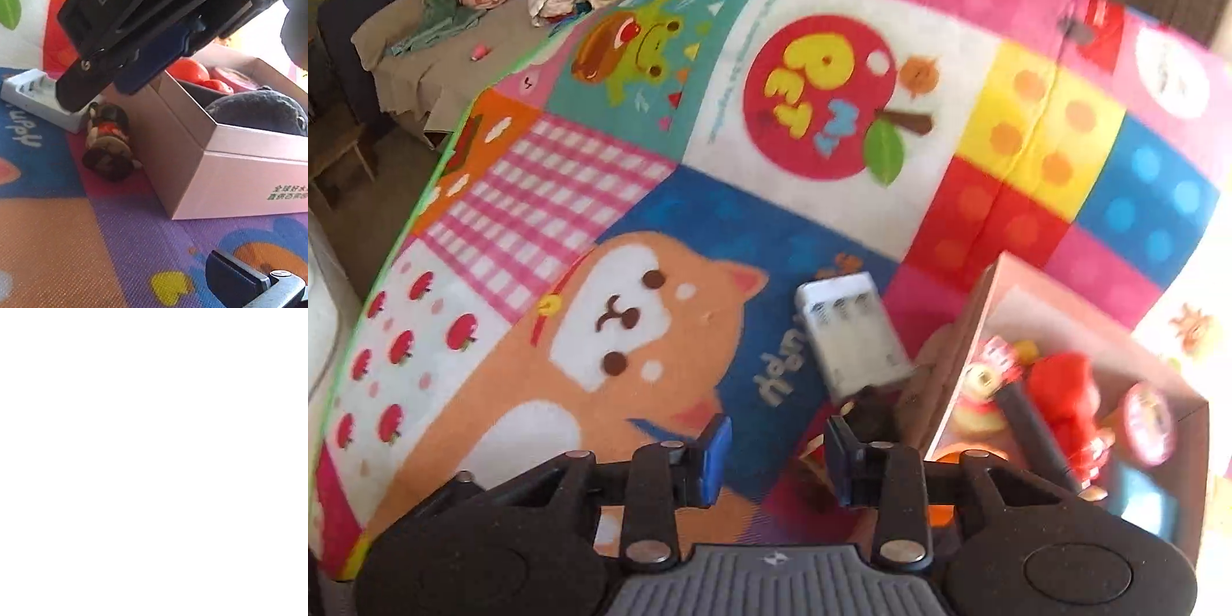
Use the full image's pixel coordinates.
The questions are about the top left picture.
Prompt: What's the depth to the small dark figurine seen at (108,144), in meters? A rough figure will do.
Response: Maybe 0.23 meters.

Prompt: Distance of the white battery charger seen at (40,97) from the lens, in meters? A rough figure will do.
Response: 0.28 meters, roughly.

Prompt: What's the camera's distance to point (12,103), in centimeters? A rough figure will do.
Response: Around 27 centimeters.

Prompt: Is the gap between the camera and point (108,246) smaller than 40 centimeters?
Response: yes

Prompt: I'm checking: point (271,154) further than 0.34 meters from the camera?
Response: no

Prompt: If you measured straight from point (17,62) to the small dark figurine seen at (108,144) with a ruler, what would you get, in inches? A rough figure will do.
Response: Close to 7 inches.

